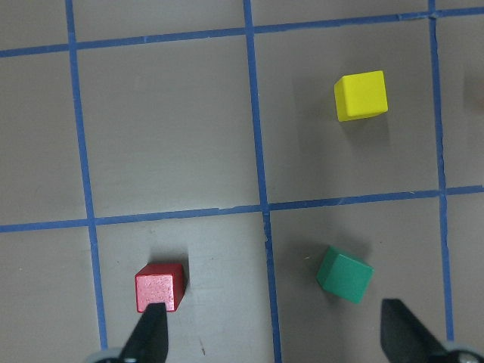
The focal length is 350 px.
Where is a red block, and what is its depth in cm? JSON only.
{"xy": [159, 281], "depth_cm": 43.6}
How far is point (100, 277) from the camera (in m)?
0.487
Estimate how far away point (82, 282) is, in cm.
48.8
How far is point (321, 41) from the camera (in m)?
0.466
